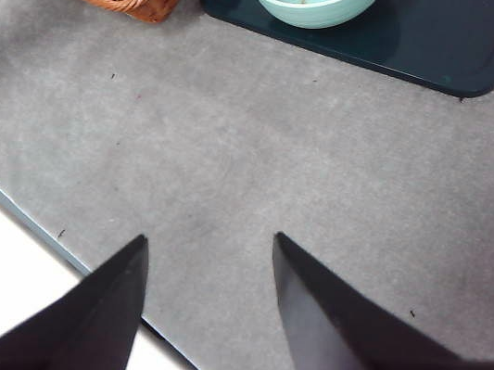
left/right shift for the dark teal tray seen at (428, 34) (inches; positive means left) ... -7
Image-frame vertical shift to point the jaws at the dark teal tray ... up
